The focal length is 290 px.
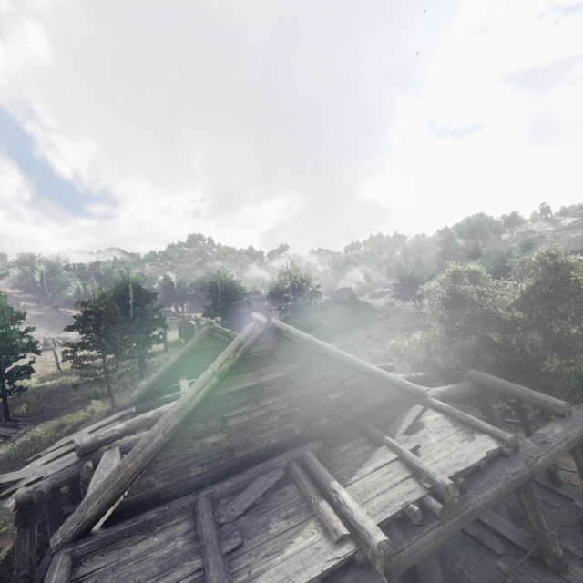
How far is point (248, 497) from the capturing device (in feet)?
18.1

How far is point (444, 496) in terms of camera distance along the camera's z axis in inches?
208

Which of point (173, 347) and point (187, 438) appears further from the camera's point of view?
point (173, 347)

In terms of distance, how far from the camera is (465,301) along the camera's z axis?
12320 millimetres

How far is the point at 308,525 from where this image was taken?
495 centimetres

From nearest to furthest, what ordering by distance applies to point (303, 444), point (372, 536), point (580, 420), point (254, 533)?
1. point (372, 536)
2. point (254, 533)
3. point (303, 444)
4. point (580, 420)

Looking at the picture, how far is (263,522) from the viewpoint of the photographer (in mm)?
5090

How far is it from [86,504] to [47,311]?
292 ft

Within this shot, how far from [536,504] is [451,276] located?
7502mm

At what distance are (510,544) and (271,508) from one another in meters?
6.02

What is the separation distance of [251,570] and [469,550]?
226 inches

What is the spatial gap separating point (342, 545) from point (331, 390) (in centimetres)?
308

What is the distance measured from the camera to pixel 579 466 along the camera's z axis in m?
7.29

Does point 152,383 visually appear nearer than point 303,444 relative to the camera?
No

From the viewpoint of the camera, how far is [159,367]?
3562cm

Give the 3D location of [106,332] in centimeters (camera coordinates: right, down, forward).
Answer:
(-1309, 293, 2058)

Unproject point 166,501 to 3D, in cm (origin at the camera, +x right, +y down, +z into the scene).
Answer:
(-244, 408, 567)

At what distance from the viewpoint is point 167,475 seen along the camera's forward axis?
571 cm

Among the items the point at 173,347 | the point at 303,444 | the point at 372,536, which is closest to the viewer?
the point at 372,536

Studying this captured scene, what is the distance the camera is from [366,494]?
5469mm

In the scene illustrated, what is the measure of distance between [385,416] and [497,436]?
2.43 m

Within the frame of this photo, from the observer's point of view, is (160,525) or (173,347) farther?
(173,347)

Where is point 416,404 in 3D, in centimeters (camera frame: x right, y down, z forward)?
(347, 314, 807)
